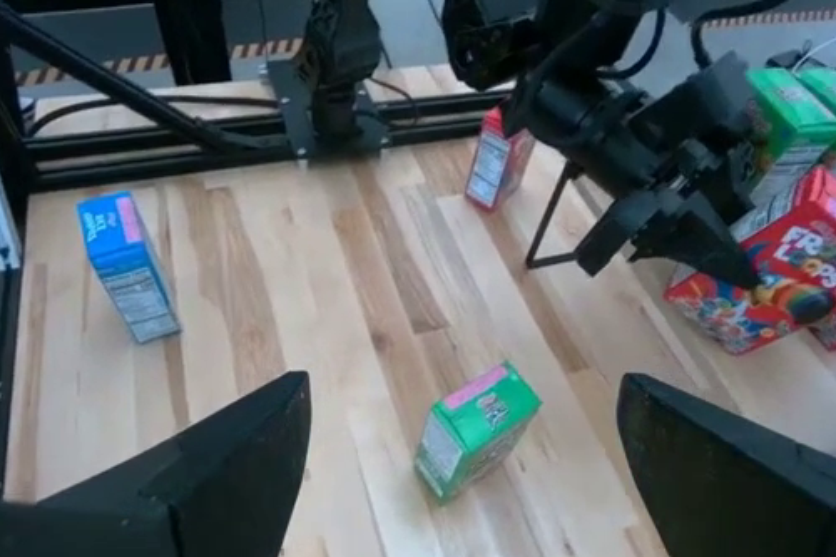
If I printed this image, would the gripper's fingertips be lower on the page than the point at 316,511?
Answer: No.
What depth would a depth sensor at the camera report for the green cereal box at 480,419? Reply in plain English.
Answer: 14.8 in, roughly.
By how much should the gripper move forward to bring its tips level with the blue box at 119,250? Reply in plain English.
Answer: 12.5 in forward.
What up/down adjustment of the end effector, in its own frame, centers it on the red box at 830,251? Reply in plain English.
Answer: The up/down offset of the red box at 830,251 from the tool axis, in the gripper frame, is 1.0 in down.
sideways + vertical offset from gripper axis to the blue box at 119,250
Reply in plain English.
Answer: It's 9.8 in left and 2.1 in down in the gripper's frame.
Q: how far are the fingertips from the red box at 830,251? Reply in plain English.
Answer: Roughly 12.4 in.
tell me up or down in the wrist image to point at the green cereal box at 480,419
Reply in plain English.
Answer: Should be down.
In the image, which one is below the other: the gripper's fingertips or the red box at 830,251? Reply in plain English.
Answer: The gripper's fingertips appear below the red box at 830,251 in the image.
